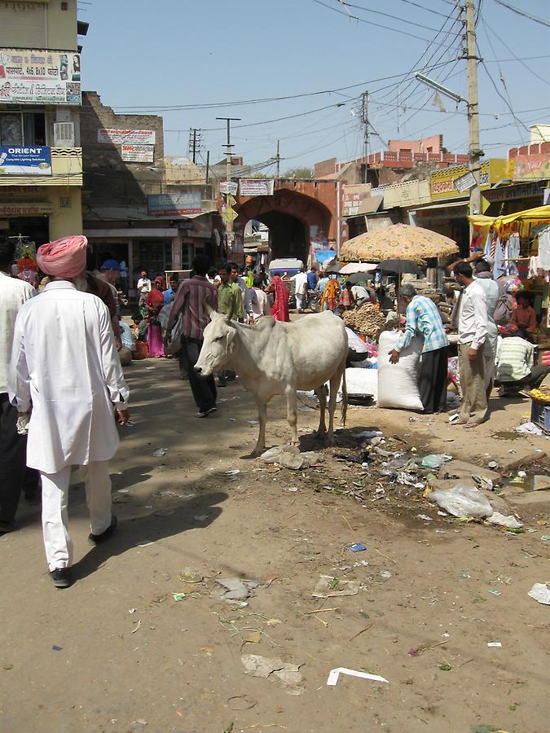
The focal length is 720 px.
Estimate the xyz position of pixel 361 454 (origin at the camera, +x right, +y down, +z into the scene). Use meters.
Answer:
(0.81, 0.83, 6.77)

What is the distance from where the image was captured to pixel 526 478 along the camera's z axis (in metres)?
6.57

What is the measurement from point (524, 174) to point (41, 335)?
708 inches

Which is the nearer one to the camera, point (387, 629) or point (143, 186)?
point (387, 629)

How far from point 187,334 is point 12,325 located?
11.8 feet

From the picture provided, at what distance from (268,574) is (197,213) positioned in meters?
26.4

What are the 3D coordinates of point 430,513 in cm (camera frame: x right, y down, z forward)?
(120, 114, 554)

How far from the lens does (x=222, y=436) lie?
753 centimetres

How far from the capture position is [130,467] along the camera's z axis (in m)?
6.45

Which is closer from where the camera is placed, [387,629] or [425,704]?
[425,704]

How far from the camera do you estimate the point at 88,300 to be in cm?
405

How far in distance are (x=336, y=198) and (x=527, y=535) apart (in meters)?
34.6

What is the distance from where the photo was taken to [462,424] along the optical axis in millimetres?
8125

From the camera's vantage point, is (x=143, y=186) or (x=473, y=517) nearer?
(x=473, y=517)

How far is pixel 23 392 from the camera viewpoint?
4059 millimetres

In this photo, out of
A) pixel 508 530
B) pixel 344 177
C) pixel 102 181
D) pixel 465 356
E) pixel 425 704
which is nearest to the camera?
pixel 425 704

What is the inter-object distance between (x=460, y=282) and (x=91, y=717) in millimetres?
6270

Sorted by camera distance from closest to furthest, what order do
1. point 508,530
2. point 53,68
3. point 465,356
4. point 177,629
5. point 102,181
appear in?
point 177,629
point 508,530
point 465,356
point 53,68
point 102,181

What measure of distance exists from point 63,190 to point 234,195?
43.4ft

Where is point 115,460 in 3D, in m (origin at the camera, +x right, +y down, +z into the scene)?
(-1.48, 0.87, 6.66)

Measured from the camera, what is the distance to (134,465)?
6.50 meters

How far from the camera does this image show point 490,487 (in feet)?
19.9

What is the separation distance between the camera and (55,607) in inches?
151
